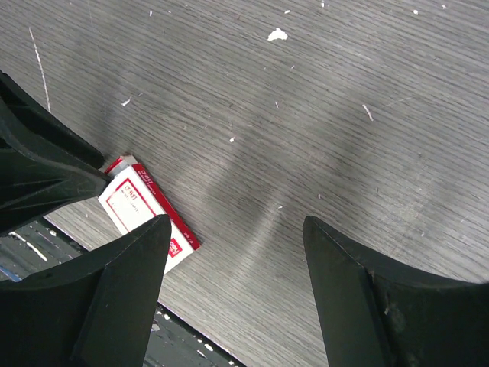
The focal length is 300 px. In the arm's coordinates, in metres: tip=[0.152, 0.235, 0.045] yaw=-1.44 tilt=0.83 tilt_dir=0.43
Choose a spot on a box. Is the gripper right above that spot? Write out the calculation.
Box: at (131, 199)
Going straight down, the gripper lands at: (255, 210)
Error right in the picture: about -0.079 m
Error up in the picture: about 0.006 m
Picture right, in the arm's axes = (cos(yaw), sin(yaw)) = (cos(-1.44), sin(-1.44)) = (0.130, -0.991)
Picture up, in the arm's axes = (-sin(yaw), cos(yaw)) = (0.991, 0.130)
Move = error right * picture right + error up * picture up = -0.079 * (0.130, -0.991) + 0.006 * (0.991, 0.130) = (-0.004, 0.079) m
New position = tip + move = (0.152, 0.235) + (-0.004, 0.079) = (0.148, 0.314) m
Distance to move = sqrt((-0.004)^2 + 0.079^2) = 0.079 m
Lined up (within 0.02 m)? 0.079 >= 0.02, so no
